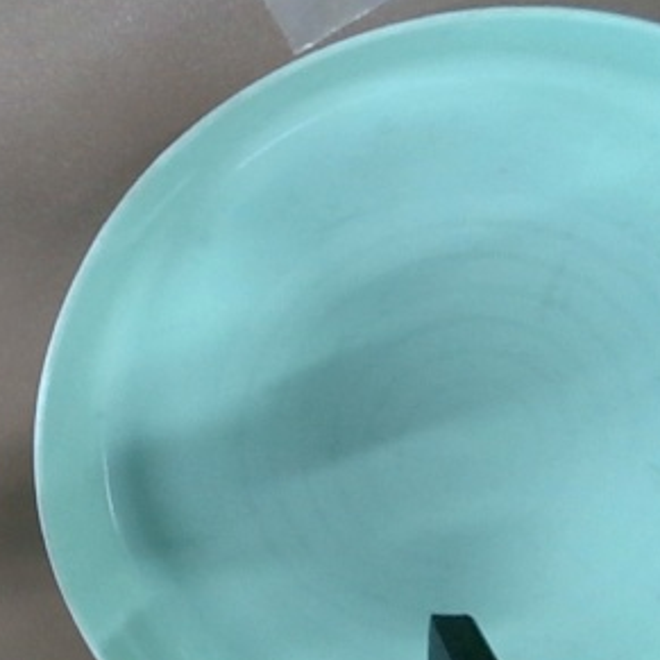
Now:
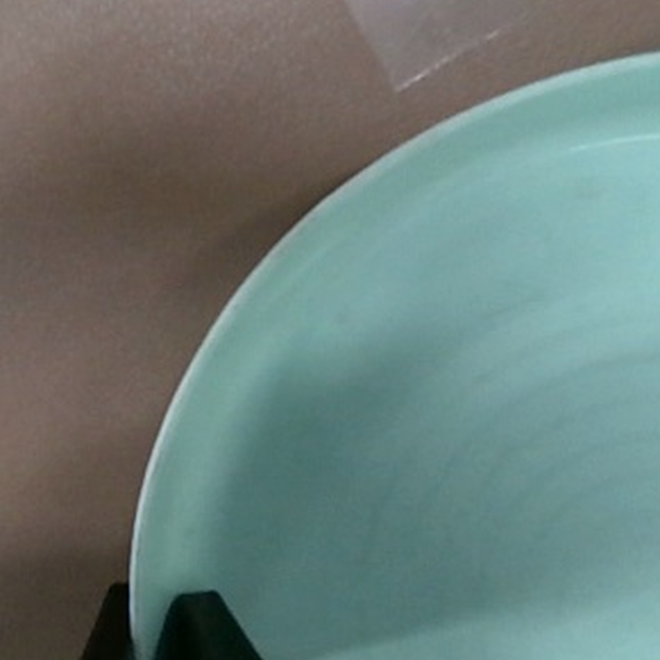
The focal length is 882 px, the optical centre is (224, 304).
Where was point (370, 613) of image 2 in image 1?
[279, 474]
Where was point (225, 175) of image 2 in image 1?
[160, 122]
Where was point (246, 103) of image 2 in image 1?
[176, 64]
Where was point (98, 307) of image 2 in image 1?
[61, 227]
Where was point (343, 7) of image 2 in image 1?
out of view
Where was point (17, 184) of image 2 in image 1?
out of view
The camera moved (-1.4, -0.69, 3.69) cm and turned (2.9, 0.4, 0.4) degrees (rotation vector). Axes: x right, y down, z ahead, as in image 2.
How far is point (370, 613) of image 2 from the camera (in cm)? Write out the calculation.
In image 1: (279, 474)
Lens distortion: small
Without the rotation = (279, 474) rotated by (-2.9, -0.4, -0.4) degrees = (275, 520)
Disparity in x = 275 − 370 = -95 px
Pixels from centre = 275 − 224 = 51 px
Depth = (focal length × move right − pixels from centre × move ahead) / disparity = (882 × (-1.4) − 51 × 3.69) / (-95) = (-1234.8 − 188.19) / (-95) = -1422.99 / (-95) = 15.0 cm
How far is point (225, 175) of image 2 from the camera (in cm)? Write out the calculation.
In image 1: (160, 122)
Lens distortion: small
Without the rotation = (160, 122) rotated by (-2.9, -0.4, -0.4) degrees = (153, 168)
Disparity in x = 153 − 225 = -72 px
Pixels from centre = 153 − 224 = -71 px
Depth = (focal length × move right − pixels from centre × move ahead) / disparity = (882 × (-1.4) − (-71) × 3.69) / (-72) = (-1234.8 − (-261.99)) / (-72) = -972.81 / (-72) = 13.5 cm
